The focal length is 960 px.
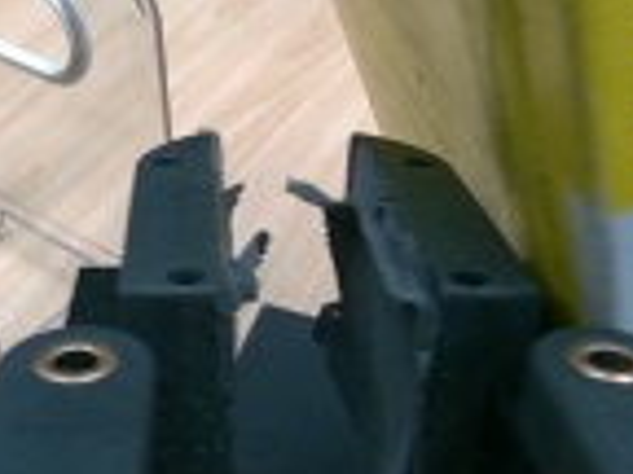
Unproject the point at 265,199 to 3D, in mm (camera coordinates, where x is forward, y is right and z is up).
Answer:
(414, -23, 16)

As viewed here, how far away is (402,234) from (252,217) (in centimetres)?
31.0

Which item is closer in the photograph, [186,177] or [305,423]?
[186,177]

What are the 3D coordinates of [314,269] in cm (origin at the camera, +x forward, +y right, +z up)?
(38.3, -0.2, -1.3)

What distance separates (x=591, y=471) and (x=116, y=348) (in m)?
0.036

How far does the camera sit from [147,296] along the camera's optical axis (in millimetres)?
81

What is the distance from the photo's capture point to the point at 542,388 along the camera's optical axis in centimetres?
7.7

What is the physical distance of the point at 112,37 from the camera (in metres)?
0.279

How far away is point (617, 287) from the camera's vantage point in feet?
0.280

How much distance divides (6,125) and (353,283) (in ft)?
0.844

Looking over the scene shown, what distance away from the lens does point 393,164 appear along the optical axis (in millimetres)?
112

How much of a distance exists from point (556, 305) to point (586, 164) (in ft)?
0.047

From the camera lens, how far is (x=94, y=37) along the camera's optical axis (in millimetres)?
284

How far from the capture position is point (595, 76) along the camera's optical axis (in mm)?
76

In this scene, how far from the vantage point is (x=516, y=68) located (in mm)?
85

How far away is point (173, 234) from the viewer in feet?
0.301

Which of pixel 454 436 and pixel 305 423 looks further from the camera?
pixel 305 423

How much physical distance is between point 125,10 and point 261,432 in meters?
0.129

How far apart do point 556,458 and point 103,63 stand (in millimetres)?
240

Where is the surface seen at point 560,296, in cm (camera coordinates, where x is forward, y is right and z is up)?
(8.8, 2.2, -0.5)
